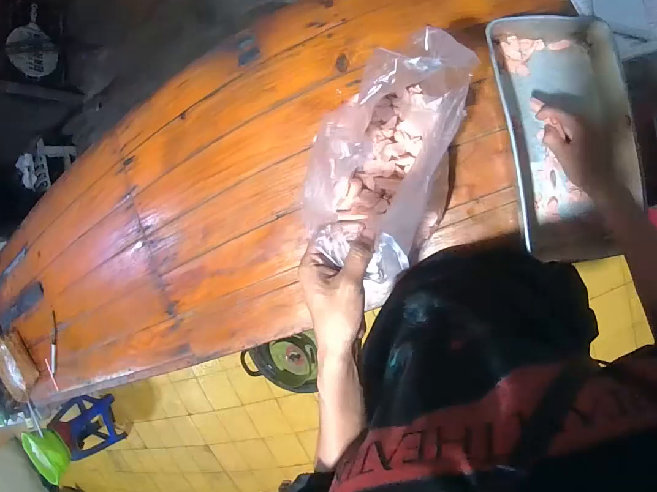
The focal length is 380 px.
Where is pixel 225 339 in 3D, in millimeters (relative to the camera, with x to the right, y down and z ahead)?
(-205, 179, 706)

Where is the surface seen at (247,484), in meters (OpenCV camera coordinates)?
(-0.477, 1.253, 1.701)

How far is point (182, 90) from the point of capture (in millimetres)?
655

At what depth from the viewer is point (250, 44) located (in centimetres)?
60.0

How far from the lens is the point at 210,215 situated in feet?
2.212

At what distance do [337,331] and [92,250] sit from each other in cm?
72.5

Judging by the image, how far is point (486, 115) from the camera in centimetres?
51.8

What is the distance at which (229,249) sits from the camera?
26.55 inches

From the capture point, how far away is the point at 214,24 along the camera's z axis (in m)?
1.667

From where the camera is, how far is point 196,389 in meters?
1.714

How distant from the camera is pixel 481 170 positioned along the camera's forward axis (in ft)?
1.753

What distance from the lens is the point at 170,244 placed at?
708 mm

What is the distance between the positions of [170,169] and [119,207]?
169 mm

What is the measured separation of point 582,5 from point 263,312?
775 millimetres

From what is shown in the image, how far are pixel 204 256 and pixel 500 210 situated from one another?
52.6cm

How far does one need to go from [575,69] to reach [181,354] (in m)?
0.914

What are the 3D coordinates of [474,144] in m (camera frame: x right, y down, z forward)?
(0.218, -0.157, 0.531)

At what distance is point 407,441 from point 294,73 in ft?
1.845
